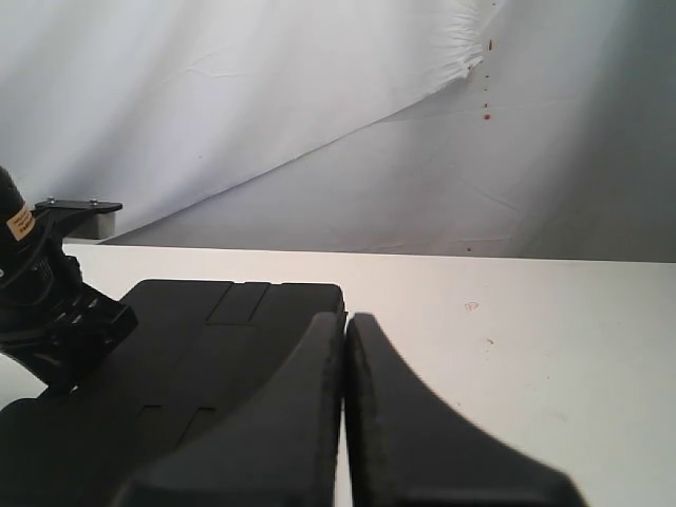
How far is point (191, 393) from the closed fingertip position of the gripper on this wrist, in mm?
288

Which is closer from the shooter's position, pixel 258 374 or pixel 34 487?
pixel 34 487

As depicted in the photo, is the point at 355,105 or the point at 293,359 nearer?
the point at 293,359

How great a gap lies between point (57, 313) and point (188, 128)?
60.8 centimetres

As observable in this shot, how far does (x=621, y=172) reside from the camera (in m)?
0.892

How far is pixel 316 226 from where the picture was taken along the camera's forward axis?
98.6cm

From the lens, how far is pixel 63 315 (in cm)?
37.5

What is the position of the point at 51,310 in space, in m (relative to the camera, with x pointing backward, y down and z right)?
(-0.365, 0.055, -0.199)

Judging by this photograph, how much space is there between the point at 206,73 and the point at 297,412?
2.908ft

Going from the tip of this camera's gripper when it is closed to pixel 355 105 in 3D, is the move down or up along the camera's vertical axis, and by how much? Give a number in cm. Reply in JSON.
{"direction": "up", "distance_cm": 24.8}

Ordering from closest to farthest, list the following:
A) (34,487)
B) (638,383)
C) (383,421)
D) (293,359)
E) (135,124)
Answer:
(383,421) < (293,359) < (34,487) < (638,383) < (135,124)

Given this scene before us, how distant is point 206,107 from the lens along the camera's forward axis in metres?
0.906

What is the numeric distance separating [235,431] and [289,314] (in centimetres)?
40.4

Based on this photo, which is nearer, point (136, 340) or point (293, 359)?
point (293, 359)

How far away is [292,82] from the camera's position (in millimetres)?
878

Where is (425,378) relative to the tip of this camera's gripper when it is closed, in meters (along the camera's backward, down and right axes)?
(-0.346, 0.098, 0.077)

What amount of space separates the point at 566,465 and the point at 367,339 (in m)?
0.349

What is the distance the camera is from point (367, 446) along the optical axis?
2.71 inches

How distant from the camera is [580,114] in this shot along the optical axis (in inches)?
33.78

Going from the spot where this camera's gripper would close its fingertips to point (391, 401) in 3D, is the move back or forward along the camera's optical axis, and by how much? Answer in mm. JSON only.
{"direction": "back", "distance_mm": 42}

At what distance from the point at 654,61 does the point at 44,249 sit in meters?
0.872

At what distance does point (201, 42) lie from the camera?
86.3 centimetres

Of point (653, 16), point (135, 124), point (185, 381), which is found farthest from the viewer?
point (135, 124)

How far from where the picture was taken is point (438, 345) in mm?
511

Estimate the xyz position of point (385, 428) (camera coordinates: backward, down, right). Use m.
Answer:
(-0.069, 0.026, 0.006)

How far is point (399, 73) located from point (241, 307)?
0.533 metres

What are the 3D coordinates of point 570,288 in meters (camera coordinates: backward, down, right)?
(-0.610, 0.067, 0.272)
